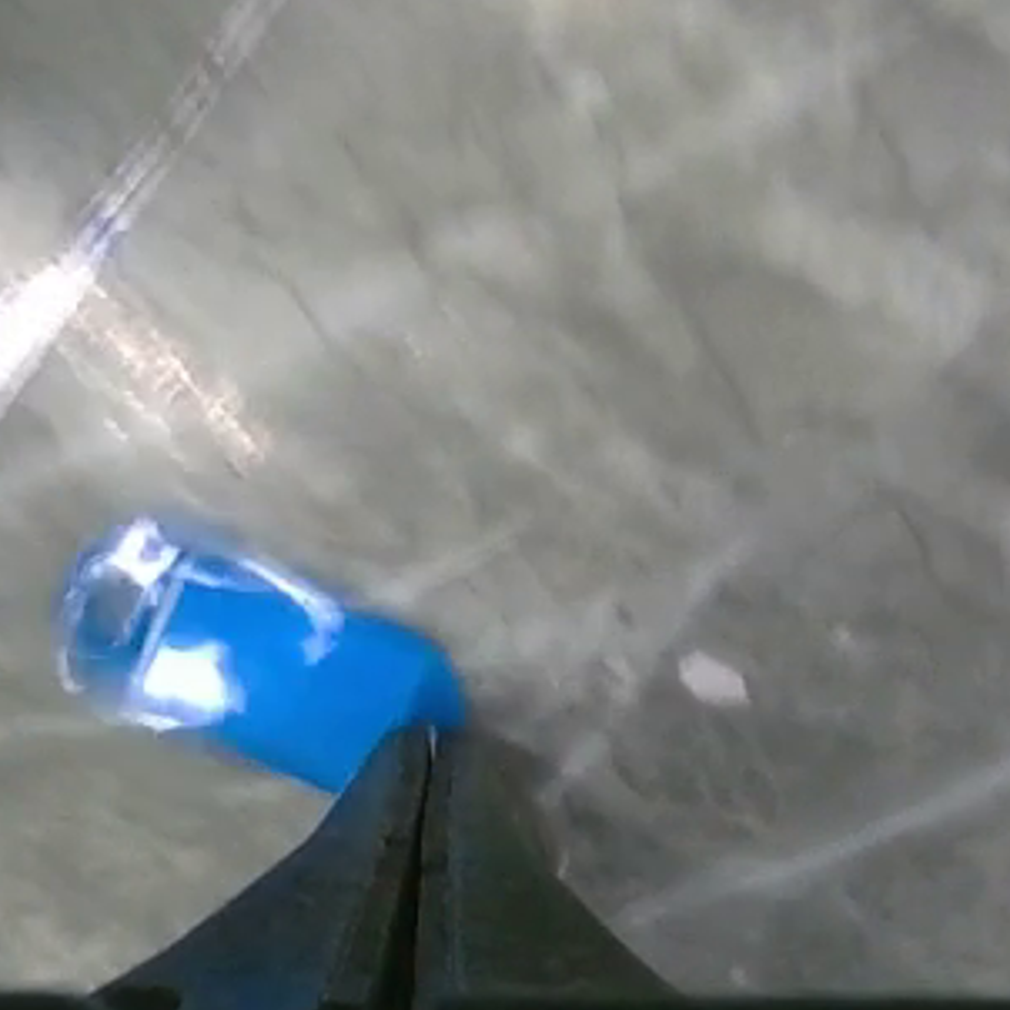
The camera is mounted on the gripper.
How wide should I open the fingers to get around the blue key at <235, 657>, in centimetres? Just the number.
2.1
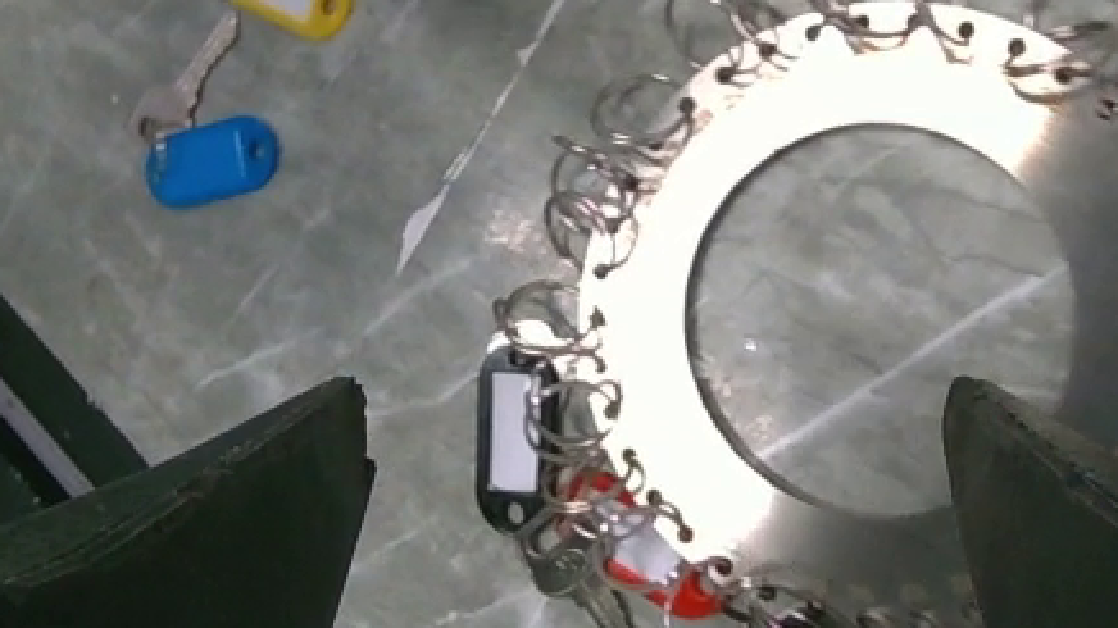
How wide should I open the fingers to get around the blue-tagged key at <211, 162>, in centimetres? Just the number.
2.3
